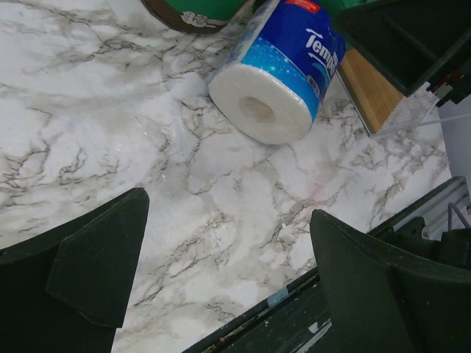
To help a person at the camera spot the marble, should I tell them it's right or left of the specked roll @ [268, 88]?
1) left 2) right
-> 1)
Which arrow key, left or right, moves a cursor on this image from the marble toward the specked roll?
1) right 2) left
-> 1)
